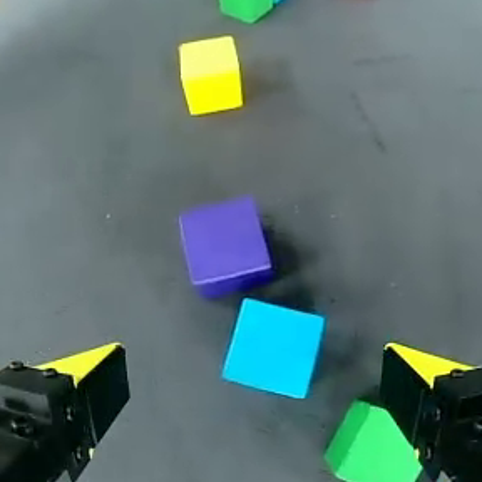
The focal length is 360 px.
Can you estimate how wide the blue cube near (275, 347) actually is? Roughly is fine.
I'd put it at 3 centimetres.

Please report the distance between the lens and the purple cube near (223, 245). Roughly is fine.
Looks like 13 centimetres.

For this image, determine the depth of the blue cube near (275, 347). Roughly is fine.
It's 12 centimetres away.

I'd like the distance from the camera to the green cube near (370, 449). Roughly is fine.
About 10 centimetres.

